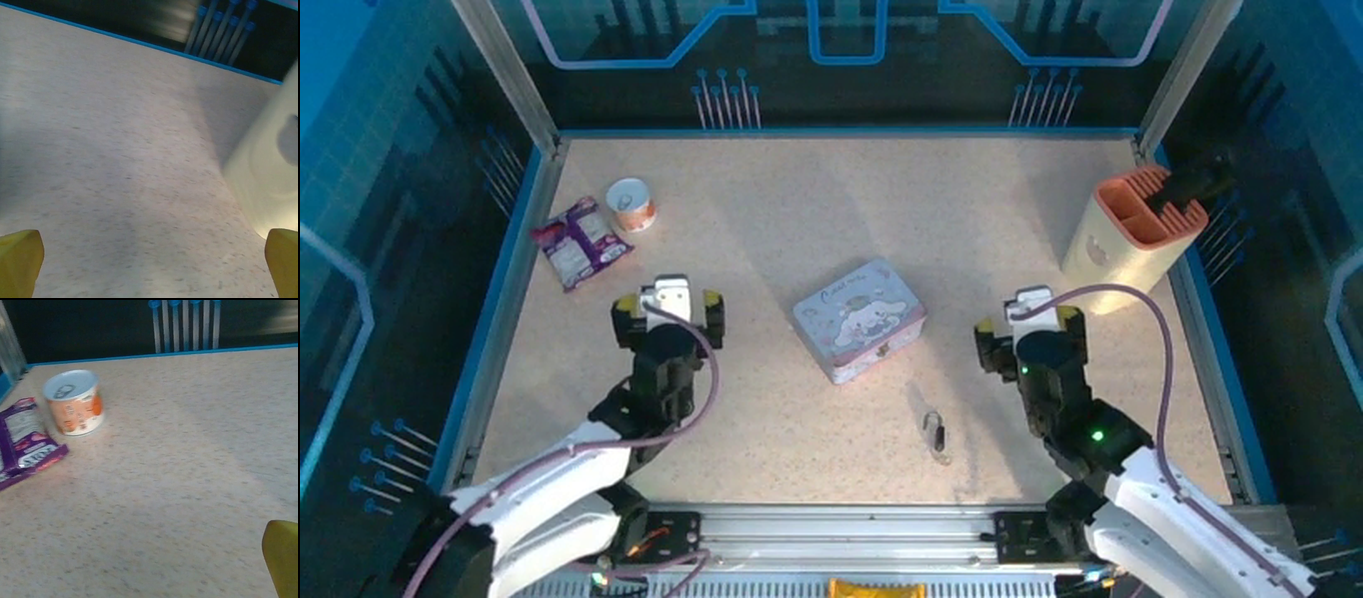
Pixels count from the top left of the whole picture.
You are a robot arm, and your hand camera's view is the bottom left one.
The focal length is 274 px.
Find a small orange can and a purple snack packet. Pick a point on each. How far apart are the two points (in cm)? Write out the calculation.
Small orange can: pixel (73, 402), depth ≈ 34.0 cm
Purple snack packet: pixel (3, 450), depth ≈ 33.0 cm
Difference in the image plane ≈ 10.3 cm
Depth difference = 34.0 − 33.0 = 1.0 cm
Total distance = √(difference in the image plane² + depth difference²) = √(10.3² + 1.0²) = 10.3 cm
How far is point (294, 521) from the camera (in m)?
0.237
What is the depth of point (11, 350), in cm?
58.4
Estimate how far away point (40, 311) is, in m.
0.547
